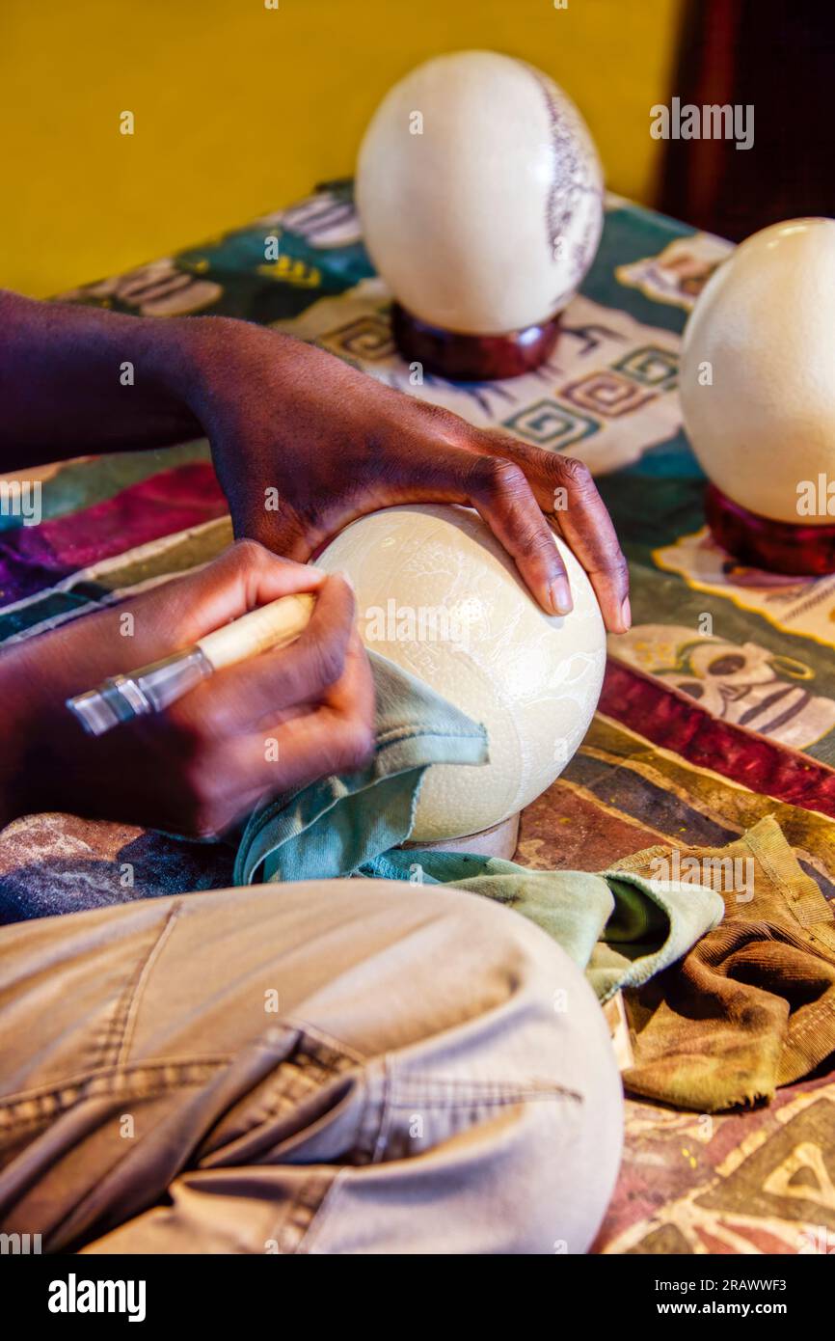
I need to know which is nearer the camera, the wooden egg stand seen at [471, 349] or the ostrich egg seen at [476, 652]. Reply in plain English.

Looks like the ostrich egg.

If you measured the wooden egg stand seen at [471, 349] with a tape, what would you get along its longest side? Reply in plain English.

Estimated 9.5cm.

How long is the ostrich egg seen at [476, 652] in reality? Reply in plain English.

12.8cm, roughly.

